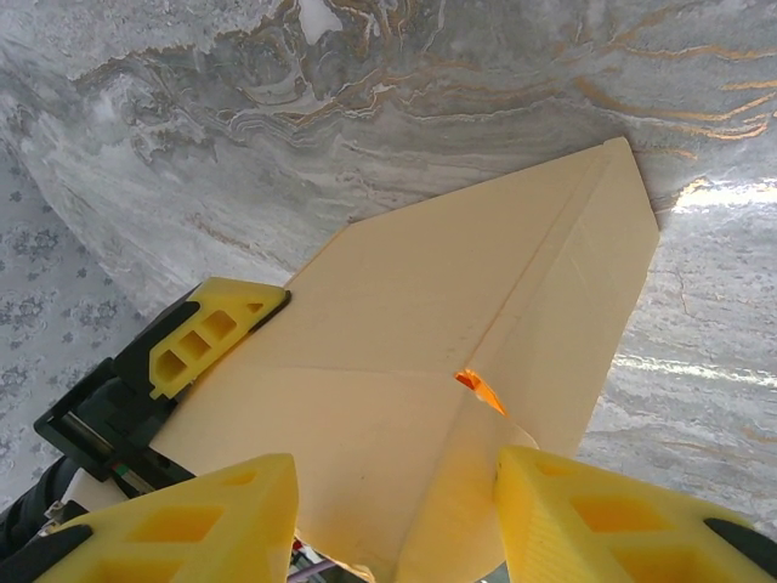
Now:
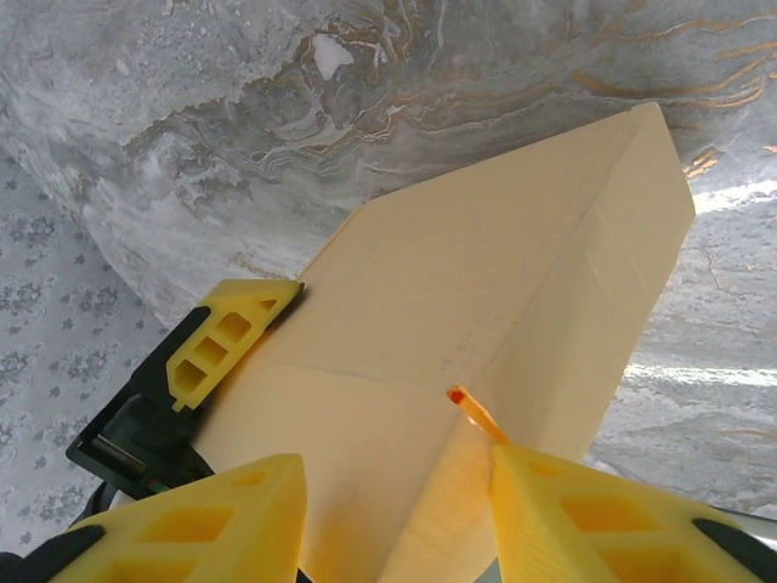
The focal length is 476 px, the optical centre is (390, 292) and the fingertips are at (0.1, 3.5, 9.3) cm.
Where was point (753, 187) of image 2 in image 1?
[737, 221]
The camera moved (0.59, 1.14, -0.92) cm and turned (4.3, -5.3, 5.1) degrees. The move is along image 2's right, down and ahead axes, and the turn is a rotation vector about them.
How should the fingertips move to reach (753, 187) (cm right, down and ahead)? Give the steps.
Same point in image 1: (737, 221)
Lens distortion: small
Corrected for the turn = (737, 221) rotated by (-4.3, 5.3, -5.1) degrees = (798, 219)
Disparity in x = 798 − 753 = 45 px
Pixels from centre = 798 − 390 = 408 px
Depth = (focal length × move right − pixels from centre × move ahead) ÷ disparity = (476 × 0.59 − 408 × (-0.92)) ÷ 45 = (280.84 − (-375.36)) ÷ 45 = 656.2 ÷ 45 = 14.6 cm
Right of the camera ≈ 11.3 cm
Down from the camera ≈ -3.2 cm
Offset = (right, down, depth) − fingertips = (11.3, -3.2, 14.6) − (0.1, 3.5, 9.3) = (11.2, -6.7, 5.3) cm
Between the fingers? no
